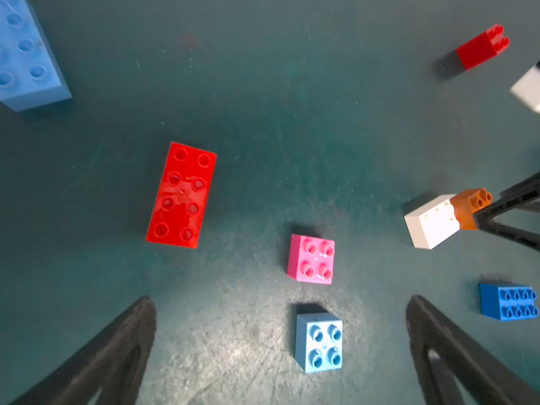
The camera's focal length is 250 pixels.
| end effector tip to the pink square brick near [312, 251] distance (cm) | 10.1 |
| the light-blue brick near [318, 350] L/R | right |
| tool tip to the light-blue brick near [318, 350] along axis (cm) | 4.9 |
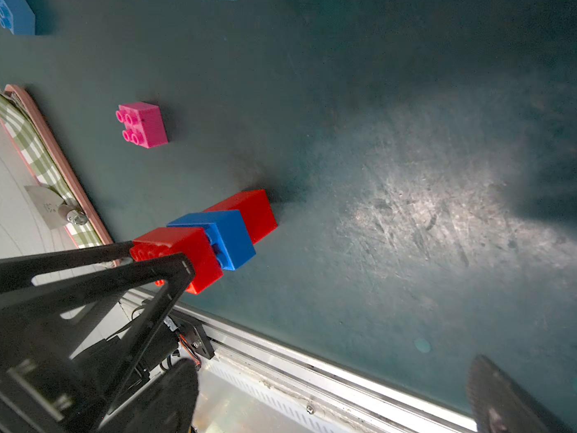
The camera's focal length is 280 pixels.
| end effector tip to the blue brick near [222, 223] distance (cm) | 11.1 |
